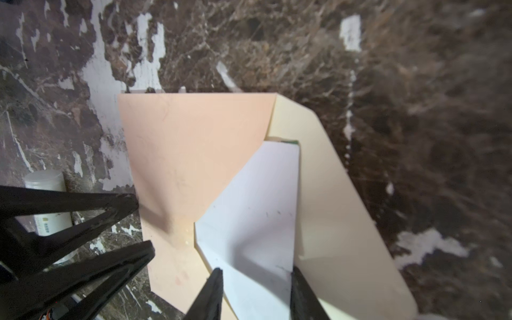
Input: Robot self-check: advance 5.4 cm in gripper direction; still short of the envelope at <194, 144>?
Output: no
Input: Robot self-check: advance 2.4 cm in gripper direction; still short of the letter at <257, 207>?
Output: no
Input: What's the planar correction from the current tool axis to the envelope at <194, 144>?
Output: Go 3.3 cm to the left and 4.9 cm up.
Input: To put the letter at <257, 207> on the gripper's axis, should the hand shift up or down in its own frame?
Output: In the gripper's own frame, the vertical direction toward the letter at <257, 207> is up.
